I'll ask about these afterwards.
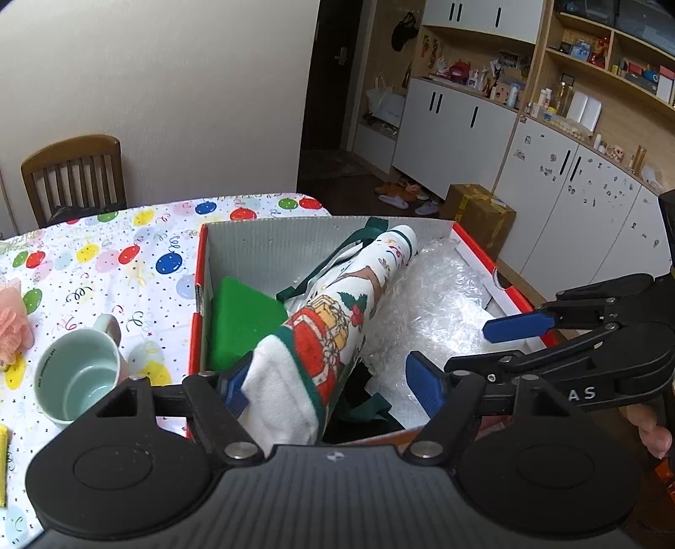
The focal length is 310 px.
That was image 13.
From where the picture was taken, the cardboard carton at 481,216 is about 61.9 in away.
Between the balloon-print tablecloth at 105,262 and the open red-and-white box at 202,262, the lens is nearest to the open red-and-white box.
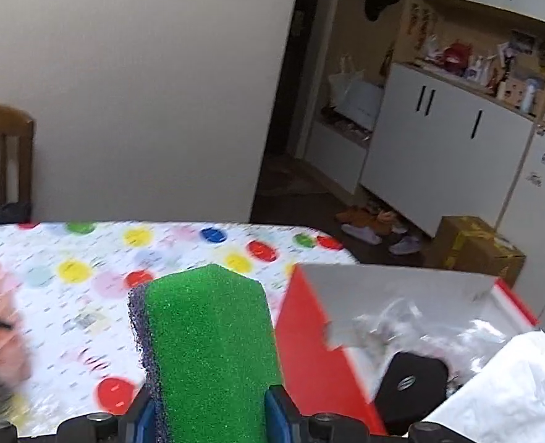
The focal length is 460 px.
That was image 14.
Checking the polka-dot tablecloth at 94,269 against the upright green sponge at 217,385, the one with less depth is the upright green sponge.
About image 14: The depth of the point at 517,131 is 75.4 in.
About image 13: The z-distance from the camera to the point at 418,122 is 84.2 in.
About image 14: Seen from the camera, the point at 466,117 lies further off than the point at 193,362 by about 80.7 in.
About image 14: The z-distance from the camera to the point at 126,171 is 52.0 in.
